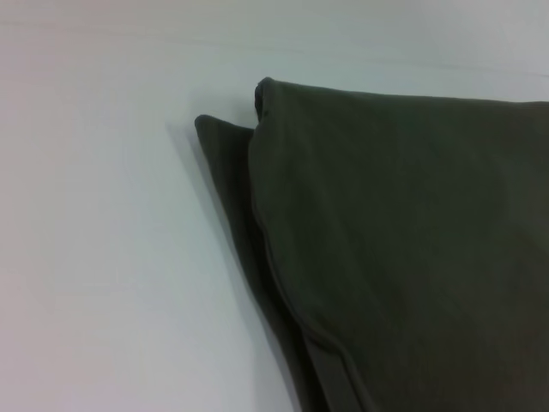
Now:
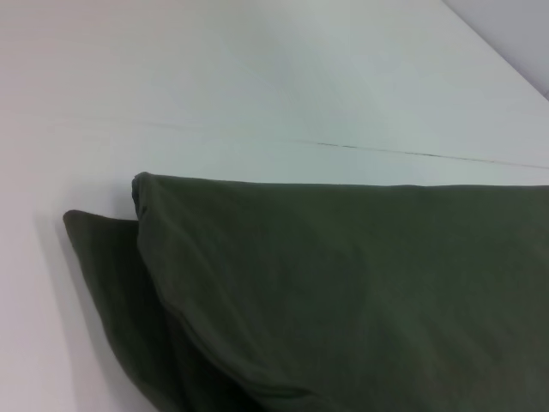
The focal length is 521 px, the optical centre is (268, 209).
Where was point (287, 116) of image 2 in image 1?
[400, 35]
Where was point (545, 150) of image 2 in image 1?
out of view
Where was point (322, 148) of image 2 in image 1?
[440, 66]
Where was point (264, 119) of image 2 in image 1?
[376, 38]
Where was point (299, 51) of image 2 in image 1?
out of view
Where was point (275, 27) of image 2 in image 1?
out of view
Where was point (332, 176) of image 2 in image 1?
[453, 95]
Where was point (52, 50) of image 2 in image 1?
out of view
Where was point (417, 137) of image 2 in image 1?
[544, 56]
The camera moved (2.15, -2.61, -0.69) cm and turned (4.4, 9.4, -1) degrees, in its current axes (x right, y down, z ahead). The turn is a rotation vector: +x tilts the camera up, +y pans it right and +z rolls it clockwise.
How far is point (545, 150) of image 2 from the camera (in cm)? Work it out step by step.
In image 1: out of view, so can't triangulate
Estimated depth ≈ 71.9 cm
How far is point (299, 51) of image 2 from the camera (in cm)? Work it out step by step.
In image 1: out of view, so can't triangulate
Estimated depth ≈ 58.9 cm
